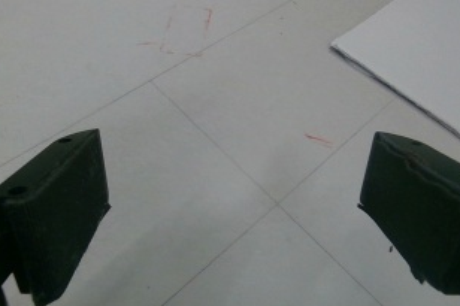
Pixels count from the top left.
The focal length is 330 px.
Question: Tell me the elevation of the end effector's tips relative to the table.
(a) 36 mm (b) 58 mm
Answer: (a) 36 mm

